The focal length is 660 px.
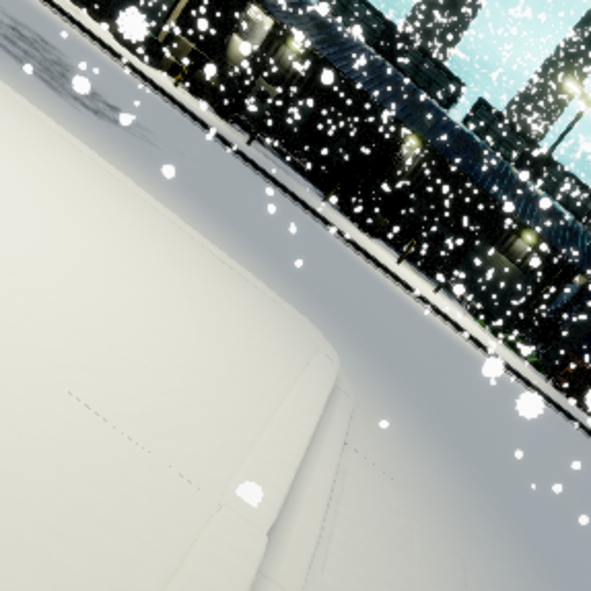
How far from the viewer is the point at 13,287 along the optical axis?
14.5ft

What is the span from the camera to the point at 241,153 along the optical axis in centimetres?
2427

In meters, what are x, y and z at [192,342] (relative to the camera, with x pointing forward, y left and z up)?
(5.55, 0.83, -0.42)

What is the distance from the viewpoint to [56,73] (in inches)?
567

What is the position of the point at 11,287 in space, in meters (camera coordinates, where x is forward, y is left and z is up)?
(4.41, 1.78, 0.02)

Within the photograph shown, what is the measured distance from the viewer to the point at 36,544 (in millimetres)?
2611

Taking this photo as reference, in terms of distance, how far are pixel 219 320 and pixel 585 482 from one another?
11478 millimetres

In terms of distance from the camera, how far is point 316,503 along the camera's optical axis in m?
4.83

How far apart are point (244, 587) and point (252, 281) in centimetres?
579

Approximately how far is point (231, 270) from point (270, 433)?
3958mm

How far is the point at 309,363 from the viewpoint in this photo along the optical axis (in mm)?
7147

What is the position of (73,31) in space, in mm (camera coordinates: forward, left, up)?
(23336, 7017, 8308)

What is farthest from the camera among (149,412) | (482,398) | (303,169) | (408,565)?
(303,169)

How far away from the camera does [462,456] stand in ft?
30.1

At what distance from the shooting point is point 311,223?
2230cm

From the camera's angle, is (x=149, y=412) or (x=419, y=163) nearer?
(x=149, y=412)

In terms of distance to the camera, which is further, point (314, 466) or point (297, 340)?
point (297, 340)

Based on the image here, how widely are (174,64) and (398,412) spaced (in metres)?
27.1

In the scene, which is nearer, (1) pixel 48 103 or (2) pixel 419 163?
(1) pixel 48 103

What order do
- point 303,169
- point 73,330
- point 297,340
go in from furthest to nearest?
1. point 303,169
2. point 297,340
3. point 73,330

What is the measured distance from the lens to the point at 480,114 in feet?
146

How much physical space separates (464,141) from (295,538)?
3893 cm

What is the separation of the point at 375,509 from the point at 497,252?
3926 centimetres
